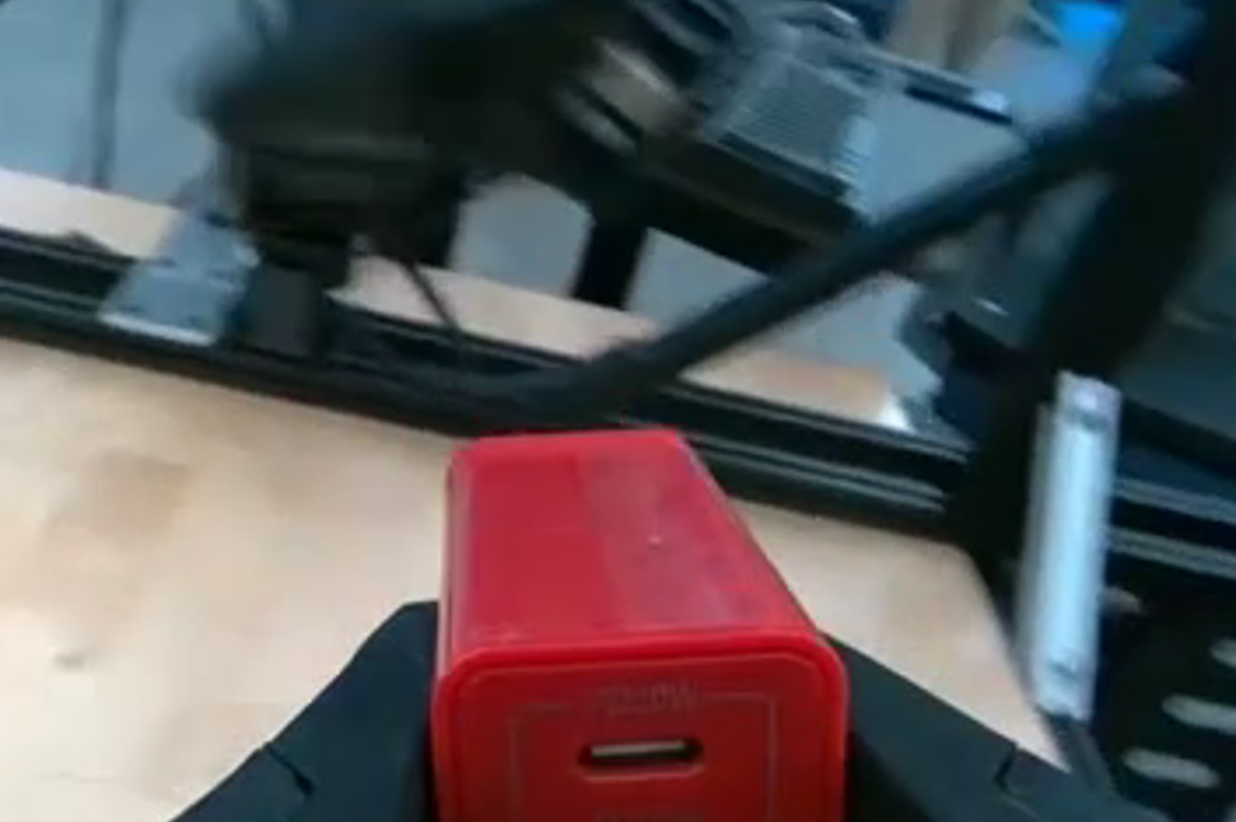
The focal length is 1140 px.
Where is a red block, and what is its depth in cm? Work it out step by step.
Position in the image: (639, 697)
Endpoints: (432, 748), (845, 748)
Apparent size = 845 − 432 = 413 px
Actual size ≈ 2.8 cm
Depth = focal length × actual size / apparent size = 1140 × 2.8 / 413 = 7.7 cm
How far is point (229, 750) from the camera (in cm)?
37.8
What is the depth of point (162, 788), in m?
0.360
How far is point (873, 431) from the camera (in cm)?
62.0
